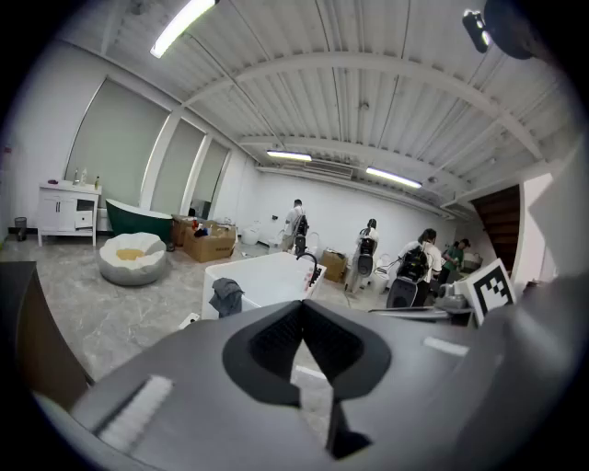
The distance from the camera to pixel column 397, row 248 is 3.37m.
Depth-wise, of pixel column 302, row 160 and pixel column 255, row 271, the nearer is pixel column 255, row 271.
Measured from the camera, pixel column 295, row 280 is 2.01m away.
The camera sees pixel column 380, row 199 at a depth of 3.52m.
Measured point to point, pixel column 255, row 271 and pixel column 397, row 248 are 3.75m apart.
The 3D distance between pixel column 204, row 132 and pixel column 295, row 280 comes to 3.66m.
